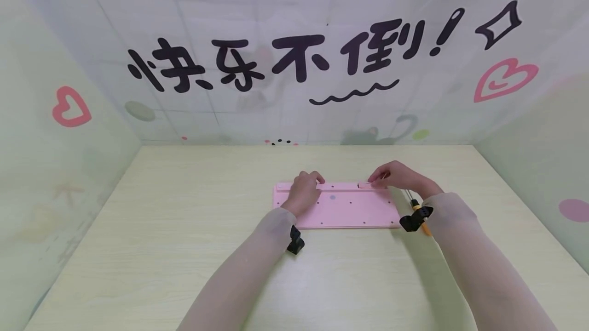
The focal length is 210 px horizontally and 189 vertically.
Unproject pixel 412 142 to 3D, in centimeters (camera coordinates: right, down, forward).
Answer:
(34.3, -7.3, 62.7)

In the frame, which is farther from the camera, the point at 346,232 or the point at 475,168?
the point at 475,168

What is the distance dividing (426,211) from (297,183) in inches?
9.65

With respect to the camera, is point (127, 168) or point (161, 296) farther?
point (127, 168)

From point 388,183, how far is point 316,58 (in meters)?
0.313

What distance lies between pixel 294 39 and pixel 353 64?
0.411ft

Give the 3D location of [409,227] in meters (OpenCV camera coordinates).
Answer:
(0.213, 0.129, 0.398)

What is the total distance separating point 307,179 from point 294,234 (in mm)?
136

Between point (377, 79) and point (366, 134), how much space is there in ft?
0.590

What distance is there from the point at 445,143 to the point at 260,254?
63.9cm

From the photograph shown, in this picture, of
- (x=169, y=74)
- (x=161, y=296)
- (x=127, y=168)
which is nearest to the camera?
(x=161, y=296)

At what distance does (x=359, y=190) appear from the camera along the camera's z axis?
1.653ft

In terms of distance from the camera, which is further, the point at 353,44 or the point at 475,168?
the point at 475,168

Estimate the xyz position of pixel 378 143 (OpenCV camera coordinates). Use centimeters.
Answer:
(24.2, -6.9, 62.5)

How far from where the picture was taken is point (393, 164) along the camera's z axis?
46.1 centimetres

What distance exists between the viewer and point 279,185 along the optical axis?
504 millimetres

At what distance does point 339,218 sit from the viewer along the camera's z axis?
463 millimetres

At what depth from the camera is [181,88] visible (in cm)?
45.1

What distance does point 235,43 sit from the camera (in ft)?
1.234

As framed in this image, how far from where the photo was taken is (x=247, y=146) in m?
0.621

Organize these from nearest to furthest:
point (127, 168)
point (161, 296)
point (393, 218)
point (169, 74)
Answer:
1. point (161, 296)
2. point (169, 74)
3. point (393, 218)
4. point (127, 168)

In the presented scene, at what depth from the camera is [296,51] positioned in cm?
39.1

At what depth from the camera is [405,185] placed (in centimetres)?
41.9
